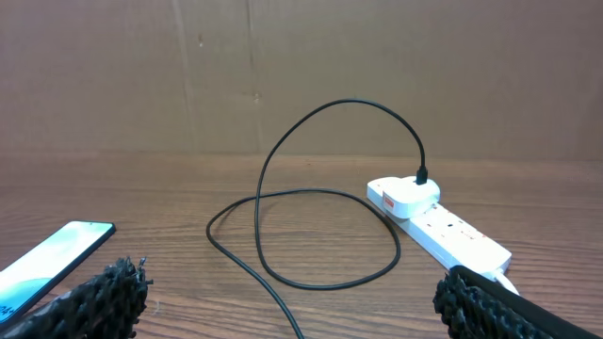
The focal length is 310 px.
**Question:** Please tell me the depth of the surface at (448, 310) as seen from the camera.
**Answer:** 9 cm

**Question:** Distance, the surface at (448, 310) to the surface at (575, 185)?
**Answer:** 56 cm

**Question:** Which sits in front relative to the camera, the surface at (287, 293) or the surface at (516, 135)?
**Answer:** The surface at (287, 293)

